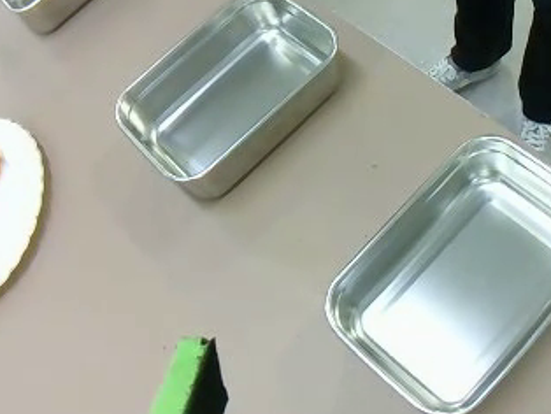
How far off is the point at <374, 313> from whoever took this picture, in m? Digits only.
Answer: 0.464
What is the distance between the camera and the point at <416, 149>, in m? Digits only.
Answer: 0.512
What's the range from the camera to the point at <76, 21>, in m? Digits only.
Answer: 0.702
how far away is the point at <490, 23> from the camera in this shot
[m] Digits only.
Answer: 1.320
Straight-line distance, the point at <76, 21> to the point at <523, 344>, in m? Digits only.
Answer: 0.594
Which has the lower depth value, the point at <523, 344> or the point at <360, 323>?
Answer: point at <523, 344>
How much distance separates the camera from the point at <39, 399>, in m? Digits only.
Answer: 0.516
